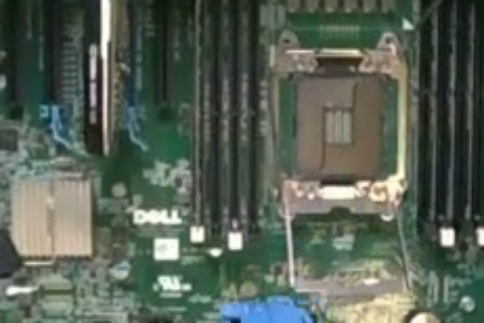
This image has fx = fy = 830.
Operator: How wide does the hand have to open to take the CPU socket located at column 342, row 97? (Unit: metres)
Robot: ~0.073 metres
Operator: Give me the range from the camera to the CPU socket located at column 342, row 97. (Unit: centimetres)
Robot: ~45.6 centimetres
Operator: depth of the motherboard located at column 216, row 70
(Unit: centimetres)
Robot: ~45.1 centimetres
